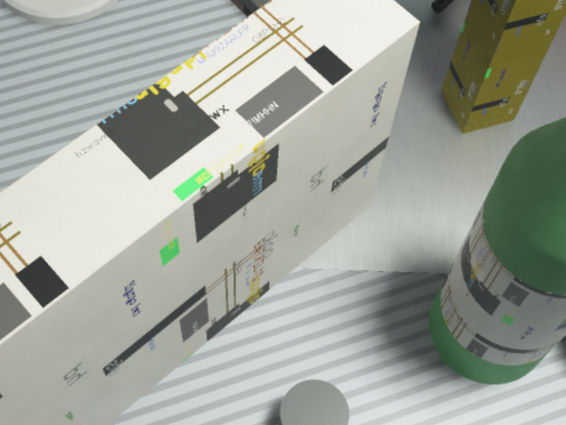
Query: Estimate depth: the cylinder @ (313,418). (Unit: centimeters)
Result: 54.0 cm.
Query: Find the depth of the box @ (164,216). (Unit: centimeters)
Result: 40.5 cm.
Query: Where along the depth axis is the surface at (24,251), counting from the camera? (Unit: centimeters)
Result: 39.5 cm.
